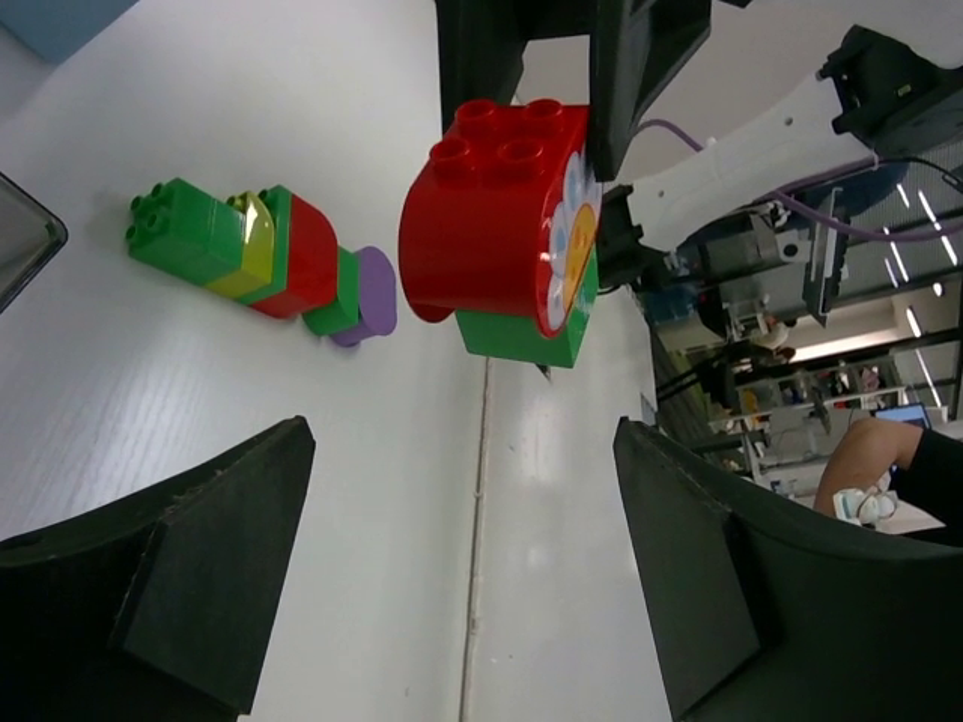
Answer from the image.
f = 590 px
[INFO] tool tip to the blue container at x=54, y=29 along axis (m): 0.186
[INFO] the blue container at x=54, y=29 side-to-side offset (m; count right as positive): -0.174
